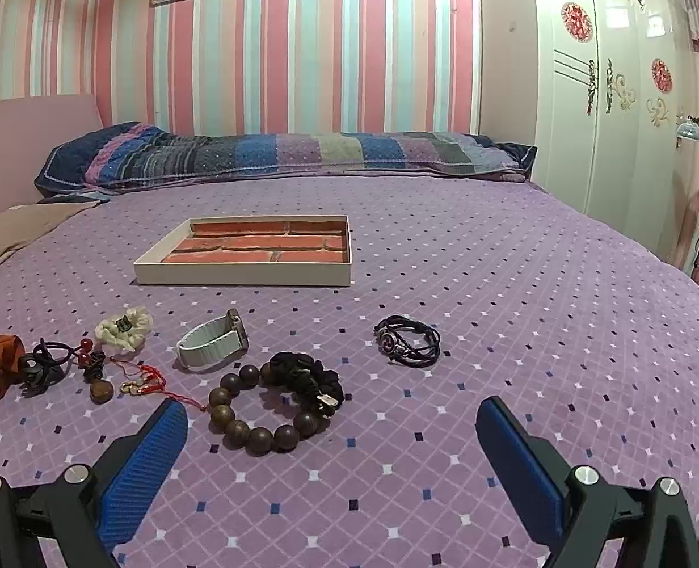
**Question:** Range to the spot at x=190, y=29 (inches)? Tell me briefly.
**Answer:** From the lens, the spot at x=190, y=29 is about 55.4 inches away.

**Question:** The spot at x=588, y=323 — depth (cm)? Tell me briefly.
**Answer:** Relative to the camera, the spot at x=588, y=323 sits at a depth of 40.0 centimetres.

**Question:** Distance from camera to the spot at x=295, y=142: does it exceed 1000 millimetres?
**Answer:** Yes.

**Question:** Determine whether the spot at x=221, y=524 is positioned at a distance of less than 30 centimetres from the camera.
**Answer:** Yes.

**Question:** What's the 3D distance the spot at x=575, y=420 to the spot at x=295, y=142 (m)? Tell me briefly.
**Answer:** A string stretched from the spot at x=575, y=420 to the spot at x=295, y=142 would measure 1.283 metres.

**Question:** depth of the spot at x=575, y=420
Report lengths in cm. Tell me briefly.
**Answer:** Looking through the camera, the spot at x=575, y=420 is about 25.7 centimetres away.

